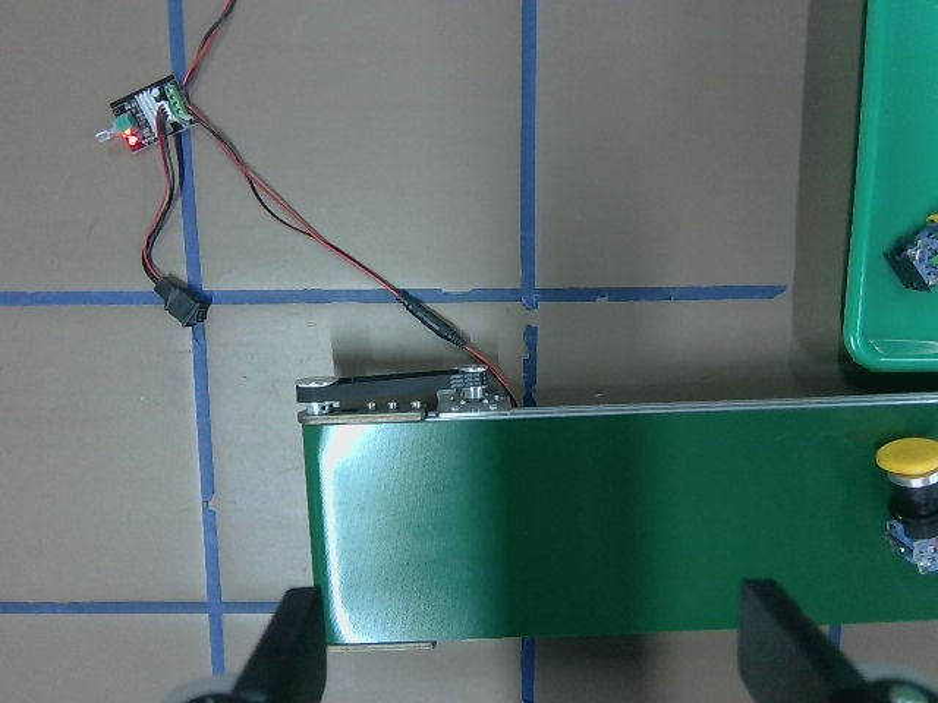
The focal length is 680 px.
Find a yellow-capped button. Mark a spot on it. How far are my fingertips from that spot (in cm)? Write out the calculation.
Where the fingertips would meet: at (525, 597), depth ≈ 16.0 cm
Yellow-capped button: at (910, 457), depth ≈ 42.0 cm
Forward = object depth − fingertip depth = 42.0 − 16.0 = 26.0 cm
Right of the fingertips ≈ 25.9 cm
Down from the fingertips ≈ 0.7 cm
Straight-line distance = √(forward² + right² + down²) = √(26.0² + 25.9² + 0.7²) = 36.7 cm
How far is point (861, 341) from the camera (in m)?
0.47
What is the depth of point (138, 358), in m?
0.49
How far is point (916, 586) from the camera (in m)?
0.44
